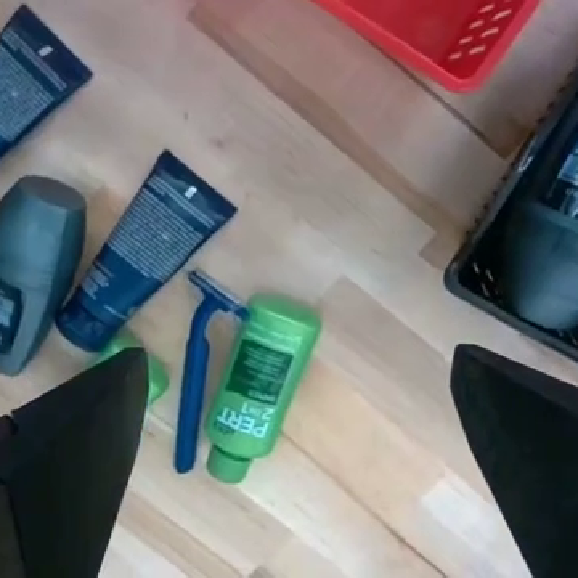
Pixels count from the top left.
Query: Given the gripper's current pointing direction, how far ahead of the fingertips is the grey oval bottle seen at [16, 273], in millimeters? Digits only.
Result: 129
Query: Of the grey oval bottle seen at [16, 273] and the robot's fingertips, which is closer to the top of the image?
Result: the grey oval bottle seen at [16, 273]
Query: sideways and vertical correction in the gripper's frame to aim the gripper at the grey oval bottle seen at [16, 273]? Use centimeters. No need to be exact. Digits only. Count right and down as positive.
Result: (-12, 2)
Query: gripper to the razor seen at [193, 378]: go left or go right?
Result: left
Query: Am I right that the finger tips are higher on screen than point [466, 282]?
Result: no
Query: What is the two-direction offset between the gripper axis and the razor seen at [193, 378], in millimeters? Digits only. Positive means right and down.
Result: (-45, 80)
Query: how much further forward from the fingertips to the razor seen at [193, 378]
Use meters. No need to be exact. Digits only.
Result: 0.13
